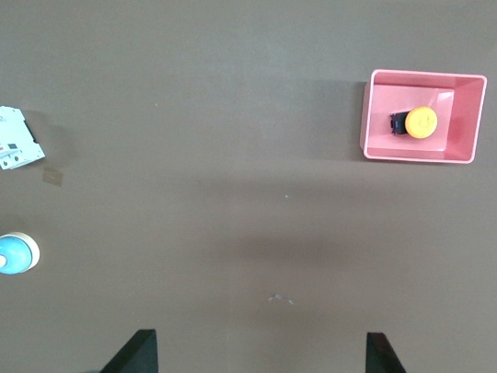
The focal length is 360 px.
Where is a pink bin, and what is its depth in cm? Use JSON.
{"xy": [455, 95], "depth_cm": 50.6}
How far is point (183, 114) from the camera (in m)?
0.514
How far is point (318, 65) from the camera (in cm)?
50.0
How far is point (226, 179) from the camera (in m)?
0.536
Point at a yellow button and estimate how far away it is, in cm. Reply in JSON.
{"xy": [420, 122], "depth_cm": 43.8}
